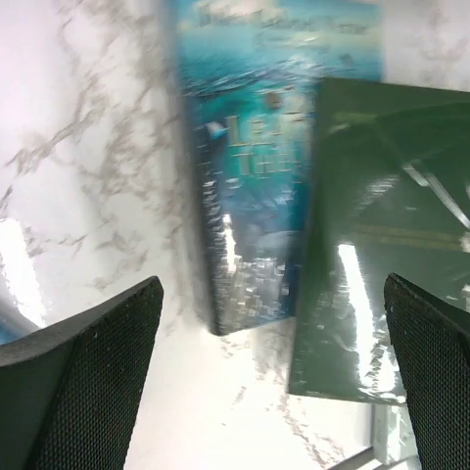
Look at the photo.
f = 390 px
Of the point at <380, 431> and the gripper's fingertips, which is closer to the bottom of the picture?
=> the point at <380, 431>
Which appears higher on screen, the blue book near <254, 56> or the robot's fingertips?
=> the blue book near <254, 56>
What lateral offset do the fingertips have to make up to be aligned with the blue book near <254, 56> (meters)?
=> 0.012 meters to the left
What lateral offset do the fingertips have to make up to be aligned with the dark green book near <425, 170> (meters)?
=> 0.101 meters to the right
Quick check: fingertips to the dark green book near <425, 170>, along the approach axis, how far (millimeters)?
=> 114 millimeters
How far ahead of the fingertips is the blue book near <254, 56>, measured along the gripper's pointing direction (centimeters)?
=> 16.0 centimeters
